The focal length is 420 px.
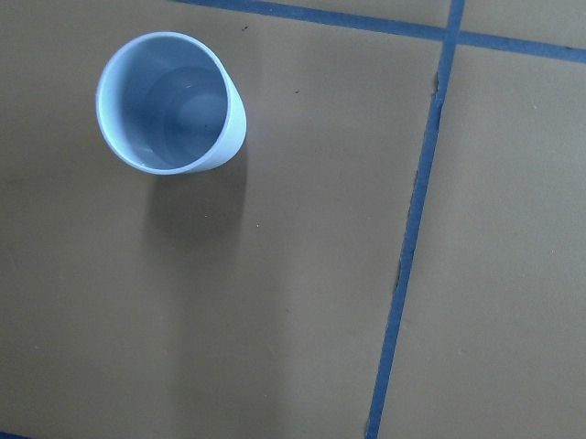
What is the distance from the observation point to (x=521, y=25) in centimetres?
32.0

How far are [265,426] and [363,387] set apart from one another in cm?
8.9

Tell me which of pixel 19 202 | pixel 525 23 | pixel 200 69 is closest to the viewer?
pixel 200 69

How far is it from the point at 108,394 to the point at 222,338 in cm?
11.2

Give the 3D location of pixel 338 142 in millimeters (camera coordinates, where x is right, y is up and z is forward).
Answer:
(35, 60, 335)

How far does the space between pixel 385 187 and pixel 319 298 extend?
10.5cm

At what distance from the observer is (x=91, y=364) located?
36.0cm

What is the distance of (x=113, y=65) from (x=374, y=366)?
287mm

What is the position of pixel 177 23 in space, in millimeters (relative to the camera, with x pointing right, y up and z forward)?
(-94, 156, 339)

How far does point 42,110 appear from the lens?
34.9cm

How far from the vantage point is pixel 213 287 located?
349 millimetres

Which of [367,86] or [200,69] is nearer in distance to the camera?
[200,69]

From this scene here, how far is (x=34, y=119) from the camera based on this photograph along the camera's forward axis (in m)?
0.350

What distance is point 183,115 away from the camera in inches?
12.97

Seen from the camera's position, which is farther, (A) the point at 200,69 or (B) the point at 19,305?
(B) the point at 19,305

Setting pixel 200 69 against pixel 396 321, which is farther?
pixel 396 321

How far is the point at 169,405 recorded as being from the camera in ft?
1.175

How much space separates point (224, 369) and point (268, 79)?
0.241m

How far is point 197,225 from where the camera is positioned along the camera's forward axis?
0.347 m

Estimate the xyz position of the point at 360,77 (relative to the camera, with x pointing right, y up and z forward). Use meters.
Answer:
(0.052, 0.110, 0.330)

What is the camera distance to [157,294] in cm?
35.3

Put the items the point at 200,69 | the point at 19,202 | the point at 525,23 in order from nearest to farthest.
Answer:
the point at 200,69, the point at 525,23, the point at 19,202

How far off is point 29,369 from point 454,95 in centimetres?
41.9
